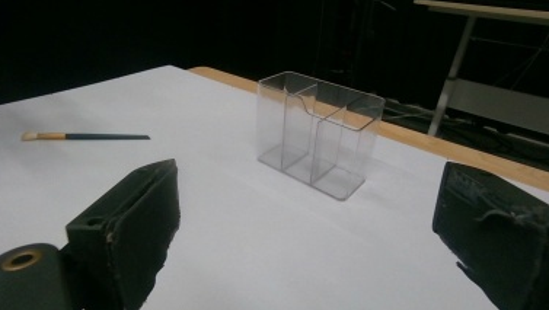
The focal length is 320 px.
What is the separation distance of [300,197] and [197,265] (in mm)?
132

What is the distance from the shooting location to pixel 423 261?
274 millimetres

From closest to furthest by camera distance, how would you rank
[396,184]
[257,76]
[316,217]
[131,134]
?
[316,217] → [396,184] → [131,134] → [257,76]

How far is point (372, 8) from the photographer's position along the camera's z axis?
150.2 cm

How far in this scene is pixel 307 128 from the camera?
1.079 ft

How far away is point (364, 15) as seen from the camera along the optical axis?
1524 millimetres

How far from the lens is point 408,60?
205.1 centimetres

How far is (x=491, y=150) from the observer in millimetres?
1746

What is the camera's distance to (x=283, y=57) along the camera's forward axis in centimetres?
166.9

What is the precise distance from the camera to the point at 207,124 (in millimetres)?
480

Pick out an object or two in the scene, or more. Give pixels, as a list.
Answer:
- glossy clear-plastic holder [321, 134]

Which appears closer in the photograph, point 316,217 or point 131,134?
point 316,217

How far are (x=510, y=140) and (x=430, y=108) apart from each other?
48.9 cm

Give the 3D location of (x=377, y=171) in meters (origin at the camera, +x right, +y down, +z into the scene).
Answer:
(0.129, 0.020, 0.393)

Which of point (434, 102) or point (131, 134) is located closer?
point (131, 134)

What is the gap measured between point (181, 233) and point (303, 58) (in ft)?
4.80

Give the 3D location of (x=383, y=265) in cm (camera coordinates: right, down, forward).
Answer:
(9.4, 9.5, 26.8)

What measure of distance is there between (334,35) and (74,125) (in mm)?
1452
